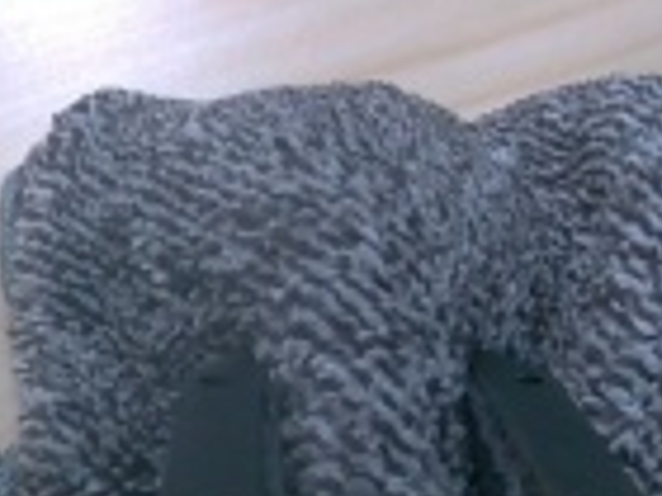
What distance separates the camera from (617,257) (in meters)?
0.123

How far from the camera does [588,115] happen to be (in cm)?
13.1

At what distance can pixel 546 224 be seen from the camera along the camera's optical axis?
127 millimetres

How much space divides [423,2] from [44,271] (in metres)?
0.128

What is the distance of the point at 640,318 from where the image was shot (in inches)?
4.64

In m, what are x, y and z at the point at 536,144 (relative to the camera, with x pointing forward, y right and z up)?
(0.132, 0.025, 0.013)

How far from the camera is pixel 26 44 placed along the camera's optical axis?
0.662ft

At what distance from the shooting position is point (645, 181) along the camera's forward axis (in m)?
0.130

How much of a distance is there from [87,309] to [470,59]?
0.123m

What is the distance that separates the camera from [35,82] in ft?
0.641

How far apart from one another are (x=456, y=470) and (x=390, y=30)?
0.146m

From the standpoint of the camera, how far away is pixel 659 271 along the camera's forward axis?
124mm

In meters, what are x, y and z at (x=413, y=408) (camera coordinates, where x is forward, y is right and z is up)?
(0.085, 0.007, -0.013)

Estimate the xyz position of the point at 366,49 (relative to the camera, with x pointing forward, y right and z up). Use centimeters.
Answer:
(21.1, 0.7, 3.9)

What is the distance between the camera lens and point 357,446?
81 millimetres

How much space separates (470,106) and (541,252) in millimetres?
86
